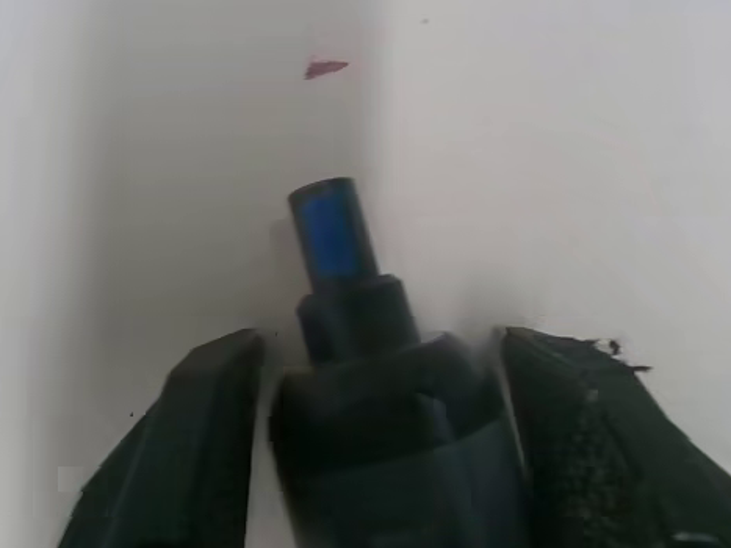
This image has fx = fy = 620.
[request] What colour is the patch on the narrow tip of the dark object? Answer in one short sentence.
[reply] The patch on the tip is blue.
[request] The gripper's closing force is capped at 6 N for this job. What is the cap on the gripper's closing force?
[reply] 6 N
[request] Give the depth of point column 437, row 470 relative to the camera.
[reply] ~7.7cm
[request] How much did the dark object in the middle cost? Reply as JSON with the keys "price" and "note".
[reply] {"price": null, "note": "The price can't be told from the photo."}
[request] What's the camera depth reading for the spot at column 387, row 464?
[reply] ~7.7cm
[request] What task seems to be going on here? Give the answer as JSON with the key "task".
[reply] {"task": "A gripper seems to be holding, or about to grasp, a dark stepped cylindrical object in front of a pale surface."}
